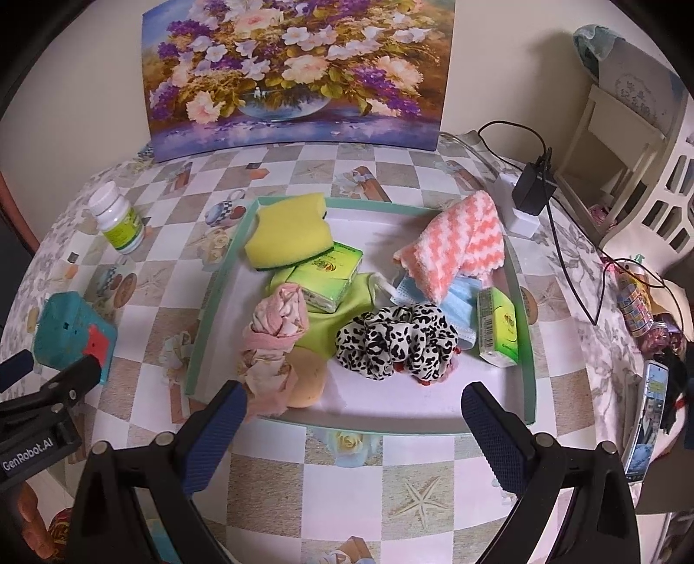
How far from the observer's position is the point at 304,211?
24.4 centimetres

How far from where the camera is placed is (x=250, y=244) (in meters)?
0.219

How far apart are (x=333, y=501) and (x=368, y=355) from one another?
121mm

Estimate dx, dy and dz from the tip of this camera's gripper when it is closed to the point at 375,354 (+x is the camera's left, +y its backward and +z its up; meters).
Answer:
(-0.016, -0.061, 0.001)

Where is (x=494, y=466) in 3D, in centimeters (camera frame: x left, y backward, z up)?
(-5.1, -7.2, -5.7)

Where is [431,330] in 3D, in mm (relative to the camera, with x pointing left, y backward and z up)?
(-60, -197, -19)

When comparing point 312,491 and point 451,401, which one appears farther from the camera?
point 451,401

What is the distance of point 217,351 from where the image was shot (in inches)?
8.68

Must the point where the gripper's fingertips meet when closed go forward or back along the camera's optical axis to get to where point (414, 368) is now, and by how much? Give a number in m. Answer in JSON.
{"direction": "forward", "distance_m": 0.047}

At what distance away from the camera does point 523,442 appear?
2.49 inches

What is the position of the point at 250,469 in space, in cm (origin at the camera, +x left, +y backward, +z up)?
(8.1, -17.4, -13.1)

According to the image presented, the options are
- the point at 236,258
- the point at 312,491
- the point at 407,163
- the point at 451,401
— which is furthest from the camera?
the point at 407,163

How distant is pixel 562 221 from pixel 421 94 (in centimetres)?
33.6

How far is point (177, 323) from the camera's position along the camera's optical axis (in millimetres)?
235

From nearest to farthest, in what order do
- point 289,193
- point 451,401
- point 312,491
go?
1. point 312,491
2. point 451,401
3. point 289,193

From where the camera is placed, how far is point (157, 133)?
35.7cm

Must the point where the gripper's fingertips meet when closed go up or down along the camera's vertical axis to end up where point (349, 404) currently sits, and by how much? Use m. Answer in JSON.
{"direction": "down", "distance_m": 0.044}

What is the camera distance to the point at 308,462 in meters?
0.181

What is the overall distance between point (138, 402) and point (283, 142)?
1.533ft

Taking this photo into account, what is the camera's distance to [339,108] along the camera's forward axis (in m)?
0.366

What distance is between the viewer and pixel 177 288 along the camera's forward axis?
25.5 cm

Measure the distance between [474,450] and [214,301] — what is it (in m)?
0.267

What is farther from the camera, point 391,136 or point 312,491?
point 391,136

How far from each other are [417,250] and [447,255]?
0.091 feet

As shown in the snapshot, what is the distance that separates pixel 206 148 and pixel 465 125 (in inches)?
21.17

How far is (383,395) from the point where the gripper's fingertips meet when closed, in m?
0.092

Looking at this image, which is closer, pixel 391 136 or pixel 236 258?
pixel 236 258
